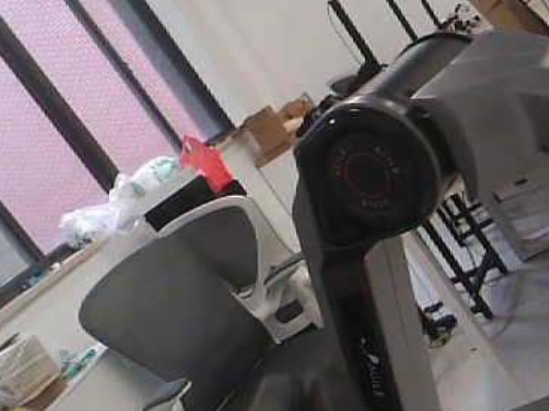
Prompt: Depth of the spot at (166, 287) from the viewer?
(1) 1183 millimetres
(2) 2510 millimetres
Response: 2

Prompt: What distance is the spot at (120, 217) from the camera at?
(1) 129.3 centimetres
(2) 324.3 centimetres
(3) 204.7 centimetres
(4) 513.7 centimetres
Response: 2

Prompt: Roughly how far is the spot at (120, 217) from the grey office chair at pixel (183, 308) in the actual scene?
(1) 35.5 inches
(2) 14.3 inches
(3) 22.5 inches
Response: 1

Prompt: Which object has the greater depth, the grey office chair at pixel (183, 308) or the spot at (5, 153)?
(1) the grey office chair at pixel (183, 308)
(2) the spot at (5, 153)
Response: 2

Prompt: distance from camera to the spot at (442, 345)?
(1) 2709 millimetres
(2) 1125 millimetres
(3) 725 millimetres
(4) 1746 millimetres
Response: 1

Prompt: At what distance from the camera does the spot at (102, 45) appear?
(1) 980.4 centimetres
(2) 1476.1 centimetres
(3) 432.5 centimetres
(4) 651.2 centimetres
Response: 3

